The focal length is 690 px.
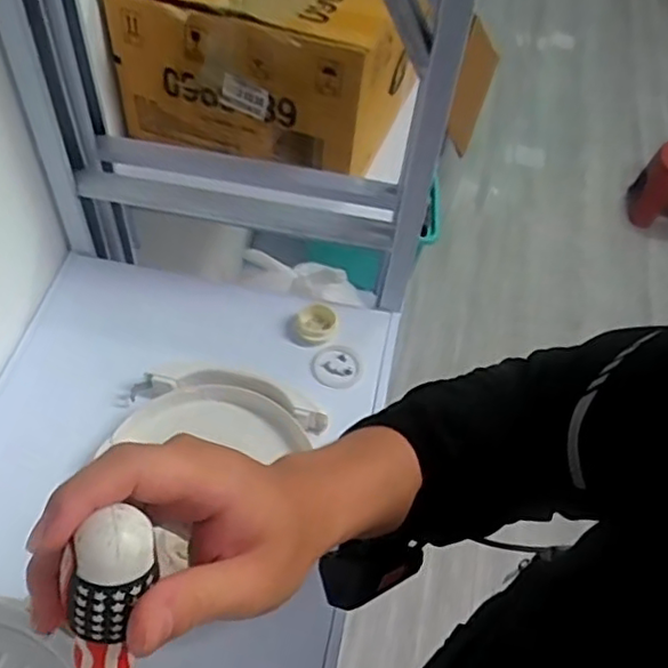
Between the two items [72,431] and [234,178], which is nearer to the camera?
[72,431]

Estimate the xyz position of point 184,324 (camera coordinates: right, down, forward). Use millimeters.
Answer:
(-166, -10, 753)

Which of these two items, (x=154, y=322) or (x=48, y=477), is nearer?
(x=48, y=477)

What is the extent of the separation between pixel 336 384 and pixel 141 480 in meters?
0.50

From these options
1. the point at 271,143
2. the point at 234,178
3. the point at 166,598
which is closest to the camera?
the point at 166,598

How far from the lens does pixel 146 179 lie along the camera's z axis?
78.8 centimetres

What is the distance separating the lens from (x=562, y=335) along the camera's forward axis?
2486mm

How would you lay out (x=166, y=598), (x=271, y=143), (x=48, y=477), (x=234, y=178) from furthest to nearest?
(x=271, y=143)
(x=234, y=178)
(x=48, y=477)
(x=166, y=598)

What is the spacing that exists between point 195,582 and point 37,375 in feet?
1.63

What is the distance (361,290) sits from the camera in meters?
1.67

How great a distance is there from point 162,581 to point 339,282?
1.40 metres

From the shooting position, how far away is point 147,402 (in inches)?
27.25

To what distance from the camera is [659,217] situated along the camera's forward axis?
8.101 ft

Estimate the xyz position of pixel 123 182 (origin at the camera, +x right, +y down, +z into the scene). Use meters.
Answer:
(-0.245, -0.176, 0.801)

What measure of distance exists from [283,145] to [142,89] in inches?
7.77

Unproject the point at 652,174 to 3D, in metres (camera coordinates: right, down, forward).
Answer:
(1.036, -0.517, 2.406)

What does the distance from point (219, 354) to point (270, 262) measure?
92.3cm

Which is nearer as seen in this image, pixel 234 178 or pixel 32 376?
pixel 32 376

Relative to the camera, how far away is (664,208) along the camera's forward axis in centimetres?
246.4

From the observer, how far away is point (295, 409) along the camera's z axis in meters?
0.70

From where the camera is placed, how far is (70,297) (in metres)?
0.73

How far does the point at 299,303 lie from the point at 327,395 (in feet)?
0.41

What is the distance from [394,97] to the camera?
3.180 ft
